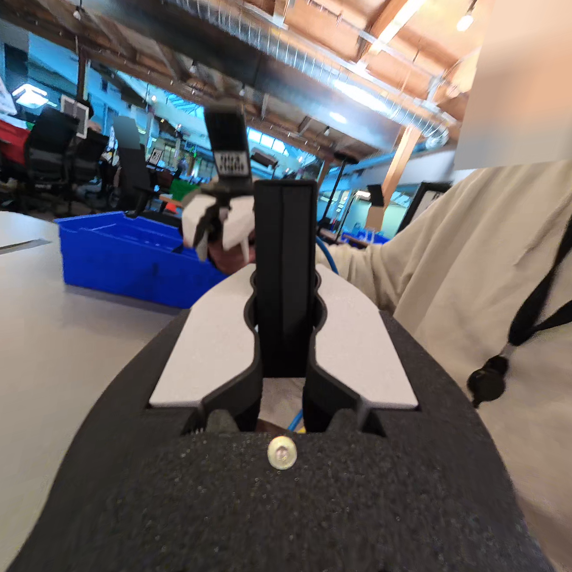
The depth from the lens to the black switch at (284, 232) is 92 mm.
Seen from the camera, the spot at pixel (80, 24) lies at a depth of 4652 mm.
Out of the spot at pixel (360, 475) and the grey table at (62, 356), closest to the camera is the spot at pixel (360, 475).
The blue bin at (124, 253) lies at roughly 381 mm from the camera.
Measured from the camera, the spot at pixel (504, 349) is 239 mm away.
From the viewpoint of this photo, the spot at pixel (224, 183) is 306 mm away.
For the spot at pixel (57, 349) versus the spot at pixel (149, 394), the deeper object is the spot at pixel (57, 349).
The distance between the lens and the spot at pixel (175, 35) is 3247 mm.
